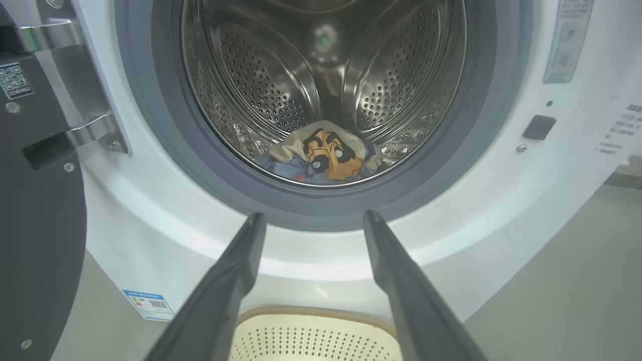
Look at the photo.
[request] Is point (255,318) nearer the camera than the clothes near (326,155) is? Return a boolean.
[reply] True
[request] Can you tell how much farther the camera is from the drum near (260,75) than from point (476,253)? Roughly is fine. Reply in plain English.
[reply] I'd say 8 in.
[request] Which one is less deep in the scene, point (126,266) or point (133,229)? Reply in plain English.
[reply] Point (133,229) is closest.
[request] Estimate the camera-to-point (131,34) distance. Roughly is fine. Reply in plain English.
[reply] It's roughly 7 in from the lens.
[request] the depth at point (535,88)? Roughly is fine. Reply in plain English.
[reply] 8 in, roughly.
